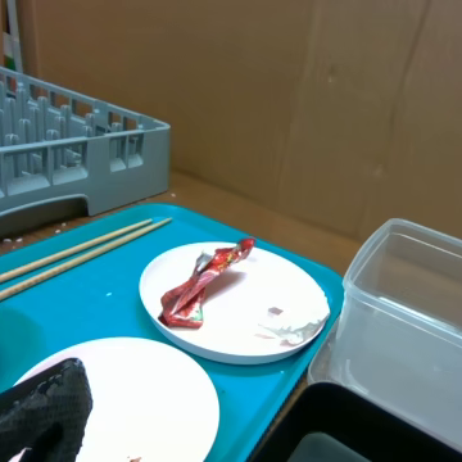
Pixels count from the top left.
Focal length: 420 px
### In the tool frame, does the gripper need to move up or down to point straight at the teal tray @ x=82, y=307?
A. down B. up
A. down

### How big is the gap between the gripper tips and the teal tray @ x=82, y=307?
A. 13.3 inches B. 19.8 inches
A. 13.3 inches

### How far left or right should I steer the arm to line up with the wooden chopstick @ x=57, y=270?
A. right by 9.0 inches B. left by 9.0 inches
B. left by 9.0 inches

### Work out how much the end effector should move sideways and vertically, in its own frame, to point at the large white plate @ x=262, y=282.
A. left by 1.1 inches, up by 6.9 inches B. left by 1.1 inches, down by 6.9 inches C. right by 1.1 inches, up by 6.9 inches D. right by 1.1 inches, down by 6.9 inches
B. left by 1.1 inches, down by 6.9 inches

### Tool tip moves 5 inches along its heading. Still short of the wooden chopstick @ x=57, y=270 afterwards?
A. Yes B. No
A. Yes

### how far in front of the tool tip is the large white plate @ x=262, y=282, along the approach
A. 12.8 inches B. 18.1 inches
A. 12.8 inches

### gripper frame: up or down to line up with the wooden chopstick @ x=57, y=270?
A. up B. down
B. down

